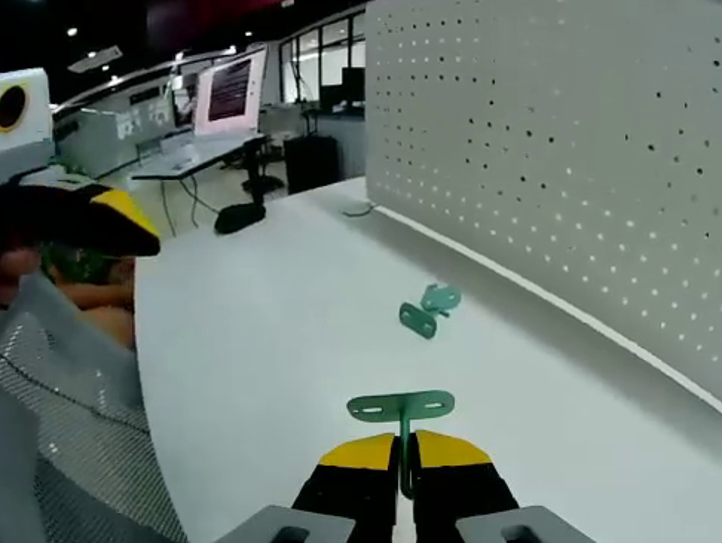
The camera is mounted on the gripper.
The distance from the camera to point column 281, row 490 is 173 mm.
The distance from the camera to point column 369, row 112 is 472 mm.
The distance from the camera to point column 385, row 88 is 420 mm.
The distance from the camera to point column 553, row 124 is 242 mm.
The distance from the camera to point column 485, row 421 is 207 mm.
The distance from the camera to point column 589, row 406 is 197 mm.
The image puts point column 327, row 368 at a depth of 266 mm.
